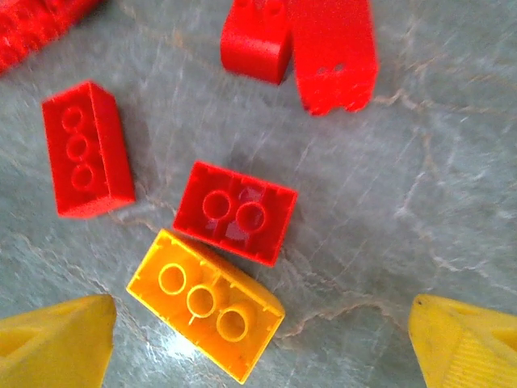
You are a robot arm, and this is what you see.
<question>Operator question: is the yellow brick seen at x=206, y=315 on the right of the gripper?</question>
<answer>no</answer>
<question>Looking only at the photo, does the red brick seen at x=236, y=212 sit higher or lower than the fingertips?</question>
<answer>In the photo, the red brick seen at x=236, y=212 appears higher than the fingertips.</answer>
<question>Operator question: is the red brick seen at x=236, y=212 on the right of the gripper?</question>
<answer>no</answer>
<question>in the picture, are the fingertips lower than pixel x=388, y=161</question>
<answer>Yes.</answer>
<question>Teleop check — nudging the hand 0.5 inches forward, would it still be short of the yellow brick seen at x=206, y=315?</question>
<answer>yes</answer>
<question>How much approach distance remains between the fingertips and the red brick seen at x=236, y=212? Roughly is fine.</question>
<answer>Around 0.05 meters to go.</answer>
